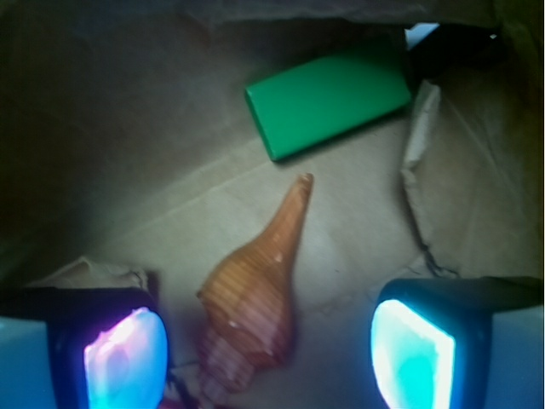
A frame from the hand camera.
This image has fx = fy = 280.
**Question:** The shell at column 253, row 290 is how far from the camera in m?
**Answer:** Close to 0.08 m.

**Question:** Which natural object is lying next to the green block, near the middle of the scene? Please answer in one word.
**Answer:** Shell

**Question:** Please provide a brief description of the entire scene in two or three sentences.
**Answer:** An orange-brown spiral shell and a plain green rectangular block rest on a creased, brownish, paper-like surface in dim light. Two dark gripper fingers with brightly glowing pads, one bluish with pink and the other cyan, appear at the lower left and lower right. A thin, crumpled strip of material lies to the right of the shell.

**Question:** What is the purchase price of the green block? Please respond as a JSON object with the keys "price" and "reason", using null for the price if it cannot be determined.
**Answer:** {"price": null, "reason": "The price of the green block cannot be determined from the photo."}

**Question:** Quick one: depth of the green block at column 328, row 95 in m?
**Answer:** Approximately 0.11 m.

**Question:** Could you work out the distance between the green block at column 328, row 95 and the shell at column 253, row 290 in m?
**Answer:** Looks like 0.08 m.

